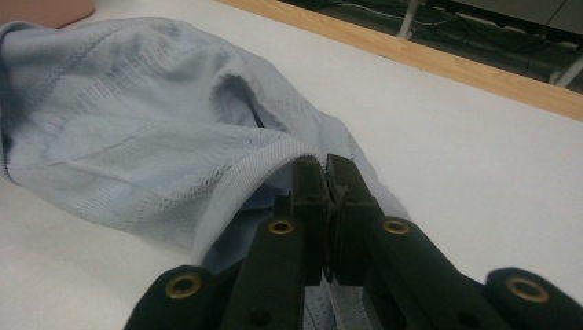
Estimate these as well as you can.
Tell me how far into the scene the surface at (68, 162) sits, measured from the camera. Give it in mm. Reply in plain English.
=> From the lens, the surface at (68, 162) is about 171 mm away.
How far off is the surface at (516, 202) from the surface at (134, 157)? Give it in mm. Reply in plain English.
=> A straight line from the surface at (134, 157) to the surface at (516, 202) would be 277 mm long.
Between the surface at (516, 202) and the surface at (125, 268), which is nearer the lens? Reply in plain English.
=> Of the surface at (125, 268) and the surface at (516, 202), nearest the camera position is the surface at (125, 268).
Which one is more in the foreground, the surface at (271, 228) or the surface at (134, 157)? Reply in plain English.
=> Comparing how far the surface at (271, 228) and the surface at (134, 157) are from the camera, the nearer is the surface at (271, 228).
